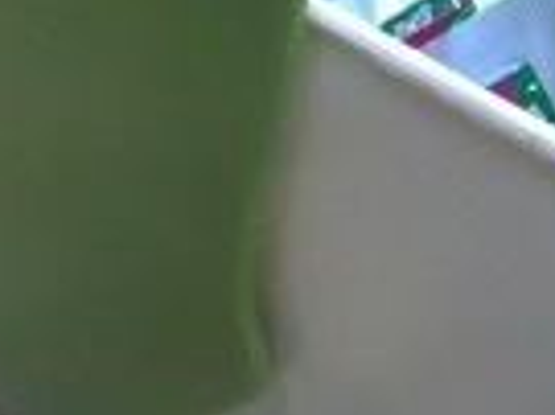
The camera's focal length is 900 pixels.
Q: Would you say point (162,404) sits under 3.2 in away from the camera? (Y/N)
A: N
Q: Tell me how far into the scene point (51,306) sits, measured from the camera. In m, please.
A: 0.141 m
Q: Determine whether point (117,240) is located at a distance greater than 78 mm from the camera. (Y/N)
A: Y
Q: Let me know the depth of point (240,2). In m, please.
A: 0.092 m
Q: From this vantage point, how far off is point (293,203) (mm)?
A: 101 mm
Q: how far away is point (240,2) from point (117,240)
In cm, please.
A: 4.4 cm
